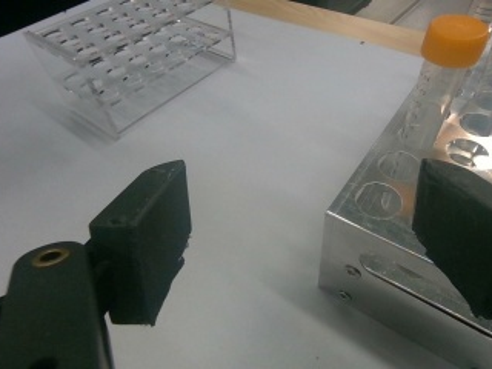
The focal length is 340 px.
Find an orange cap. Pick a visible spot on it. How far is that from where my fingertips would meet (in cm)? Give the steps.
Where the fingertips would meet: at (304, 203), depth ≈ 11.2 cm
Orange cap: at (455, 37), depth ≈ 11.7 cm
Ahead = object depth - fingertip depth = 11.7 - 11.2 = 0.5 cm
Right of the fingertips ≈ 5.4 cm
Down from the fingertips ≈ -5.8 cm
Distance = sqrt(ahead^2 + right^2 + down^2) = sqrt(0.5^2 + 5.4^2 + (-5.8)^2) = 7.9 cm
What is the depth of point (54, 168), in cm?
26.6
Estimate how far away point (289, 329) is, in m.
0.179
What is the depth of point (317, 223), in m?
0.222
